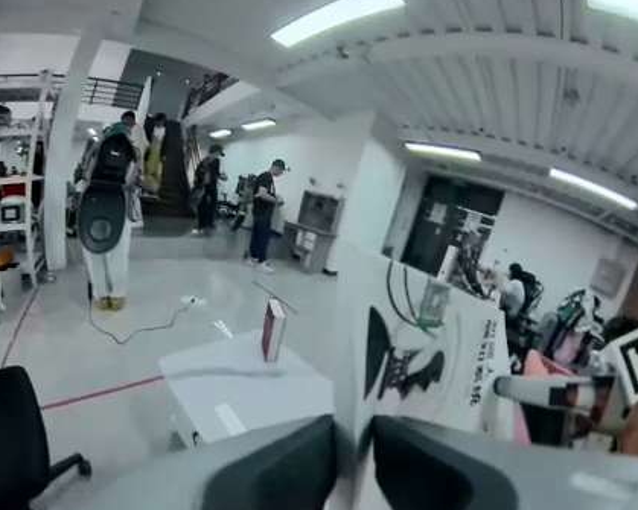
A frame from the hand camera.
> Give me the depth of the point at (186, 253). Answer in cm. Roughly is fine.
309 centimetres
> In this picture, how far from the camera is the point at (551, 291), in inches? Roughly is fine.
116 inches
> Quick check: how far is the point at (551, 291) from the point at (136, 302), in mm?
5962 millimetres
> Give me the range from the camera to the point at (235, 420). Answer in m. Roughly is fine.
0.56 metres
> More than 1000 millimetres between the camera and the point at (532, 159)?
yes
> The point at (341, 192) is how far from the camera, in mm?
3657 millimetres
